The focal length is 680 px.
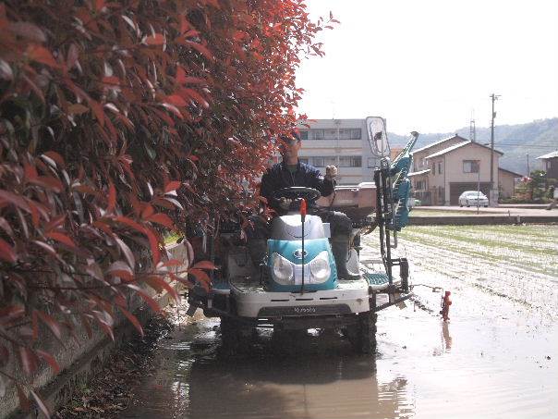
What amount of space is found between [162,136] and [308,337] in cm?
568

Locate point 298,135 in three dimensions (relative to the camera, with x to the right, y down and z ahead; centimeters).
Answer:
(23, -85, 785)

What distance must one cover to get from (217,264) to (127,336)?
1.39m

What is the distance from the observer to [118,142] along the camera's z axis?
386 centimetres

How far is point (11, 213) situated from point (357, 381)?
4.88 meters

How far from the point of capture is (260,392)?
21.3 feet

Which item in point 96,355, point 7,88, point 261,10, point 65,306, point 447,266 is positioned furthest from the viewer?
point 447,266

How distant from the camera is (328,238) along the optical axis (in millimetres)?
7938

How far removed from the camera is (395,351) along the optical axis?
8.11 m

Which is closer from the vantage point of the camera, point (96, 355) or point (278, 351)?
point (96, 355)

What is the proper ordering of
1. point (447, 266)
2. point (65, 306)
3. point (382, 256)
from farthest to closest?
point (447, 266)
point (382, 256)
point (65, 306)

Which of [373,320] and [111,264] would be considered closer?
[111,264]

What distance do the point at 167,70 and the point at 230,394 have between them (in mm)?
3487

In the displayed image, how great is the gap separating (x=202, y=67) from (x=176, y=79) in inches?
66.6

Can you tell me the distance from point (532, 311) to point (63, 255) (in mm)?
9056

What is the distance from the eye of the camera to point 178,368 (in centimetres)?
742

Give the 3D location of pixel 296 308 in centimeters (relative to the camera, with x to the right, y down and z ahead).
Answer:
(18, 102, 707)

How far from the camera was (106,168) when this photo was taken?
3.34 metres

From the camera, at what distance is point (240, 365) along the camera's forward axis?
7594 mm

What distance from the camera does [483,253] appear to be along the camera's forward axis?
20359 mm

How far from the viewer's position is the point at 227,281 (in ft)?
26.2

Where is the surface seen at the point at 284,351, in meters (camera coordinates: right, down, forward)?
(0.06, 1.72, 8.25)

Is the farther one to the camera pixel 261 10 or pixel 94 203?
pixel 261 10
